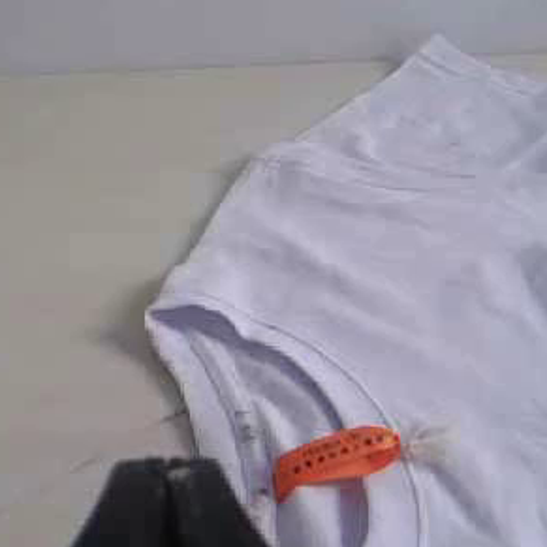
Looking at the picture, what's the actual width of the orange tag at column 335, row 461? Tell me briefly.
Around 19 mm across.
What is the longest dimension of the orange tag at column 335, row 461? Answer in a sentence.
That's around 51 mm.
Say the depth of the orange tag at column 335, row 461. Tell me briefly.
348 mm, roughly.
